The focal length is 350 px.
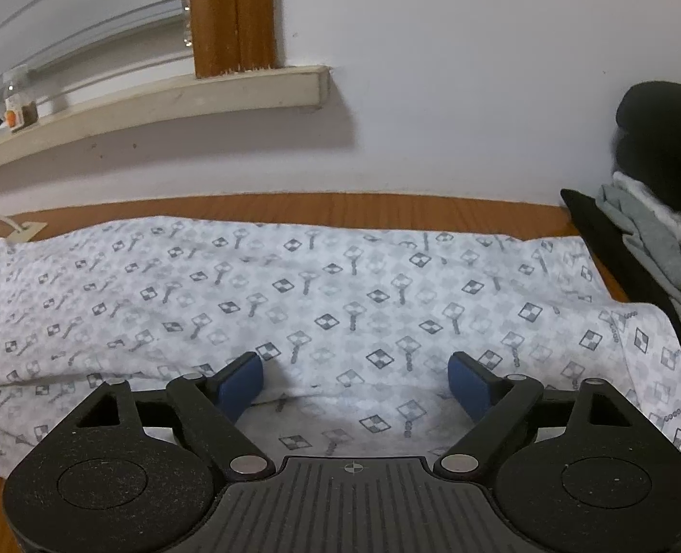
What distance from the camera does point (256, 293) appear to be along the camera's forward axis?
0.639ft

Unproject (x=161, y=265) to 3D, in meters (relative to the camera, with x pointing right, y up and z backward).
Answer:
(-0.116, 0.007, -0.214)

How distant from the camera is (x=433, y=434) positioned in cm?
11.6

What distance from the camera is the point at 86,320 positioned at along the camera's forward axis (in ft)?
0.562

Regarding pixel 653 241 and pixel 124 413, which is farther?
pixel 653 241

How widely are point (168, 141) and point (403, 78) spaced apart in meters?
0.207

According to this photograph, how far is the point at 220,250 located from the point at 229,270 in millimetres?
26

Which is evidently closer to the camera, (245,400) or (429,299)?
(245,400)

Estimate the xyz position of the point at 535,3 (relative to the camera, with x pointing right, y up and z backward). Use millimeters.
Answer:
(155, 221, -197)

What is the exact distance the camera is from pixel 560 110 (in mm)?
250

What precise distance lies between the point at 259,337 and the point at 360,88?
203 millimetres

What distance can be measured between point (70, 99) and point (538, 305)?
532 millimetres

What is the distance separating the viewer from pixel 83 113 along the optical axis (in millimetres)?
223

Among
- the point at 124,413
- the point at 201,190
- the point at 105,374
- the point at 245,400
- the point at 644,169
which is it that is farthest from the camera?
the point at 201,190

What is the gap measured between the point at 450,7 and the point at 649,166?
0.670ft

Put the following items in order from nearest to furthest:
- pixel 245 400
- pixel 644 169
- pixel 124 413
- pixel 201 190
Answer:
pixel 124 413, pixel 245 400, pixel 644 169, pixel 201 190

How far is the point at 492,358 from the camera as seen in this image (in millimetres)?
148

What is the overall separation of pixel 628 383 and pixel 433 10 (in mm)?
275

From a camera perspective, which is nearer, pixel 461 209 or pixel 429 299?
pixel 429 299

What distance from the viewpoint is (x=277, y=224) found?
0.246 metres

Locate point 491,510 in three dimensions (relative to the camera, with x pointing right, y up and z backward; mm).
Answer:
(23, -36, -43)

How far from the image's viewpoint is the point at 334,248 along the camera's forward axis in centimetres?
22.2

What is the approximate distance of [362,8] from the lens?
21.6cm
